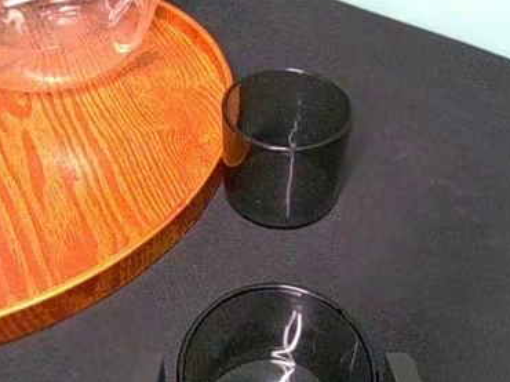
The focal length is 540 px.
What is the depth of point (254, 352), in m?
0.228
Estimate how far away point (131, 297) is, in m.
0.261
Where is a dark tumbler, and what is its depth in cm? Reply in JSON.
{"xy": [284, 116], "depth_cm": 31.3}
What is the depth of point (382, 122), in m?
0.353
